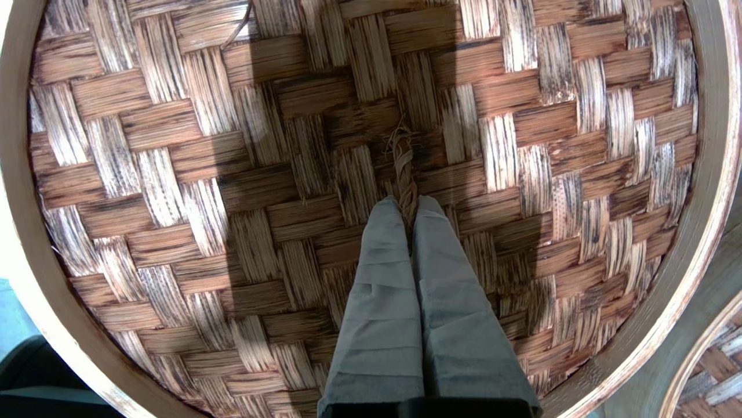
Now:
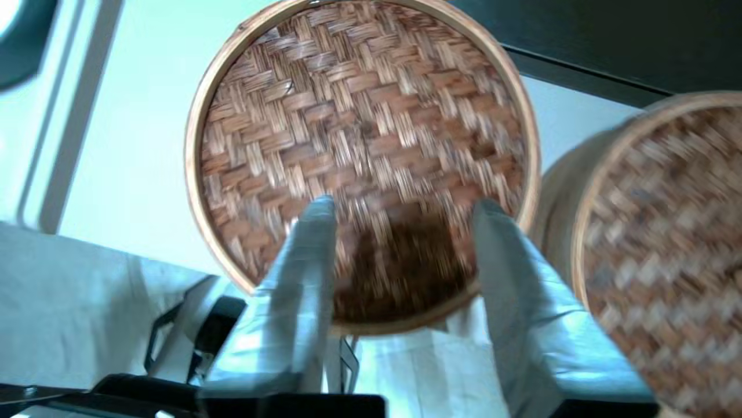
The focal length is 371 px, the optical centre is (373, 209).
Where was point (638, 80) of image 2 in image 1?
out of view
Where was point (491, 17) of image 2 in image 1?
out of view
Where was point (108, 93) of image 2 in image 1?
out of view
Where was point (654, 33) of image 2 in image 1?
out of view
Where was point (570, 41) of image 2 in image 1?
out of view
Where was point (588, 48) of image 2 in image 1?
out of view
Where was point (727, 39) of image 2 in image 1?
out of view
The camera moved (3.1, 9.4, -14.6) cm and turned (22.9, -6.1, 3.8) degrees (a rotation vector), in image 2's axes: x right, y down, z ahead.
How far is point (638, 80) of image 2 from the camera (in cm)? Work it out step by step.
Match in image 1: out of view, so can't triangulate
Depth: about 37.2 cm
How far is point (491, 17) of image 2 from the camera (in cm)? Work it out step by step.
Match in image 1: out of view, so can't triangulate
Depth: about 37.1 cm
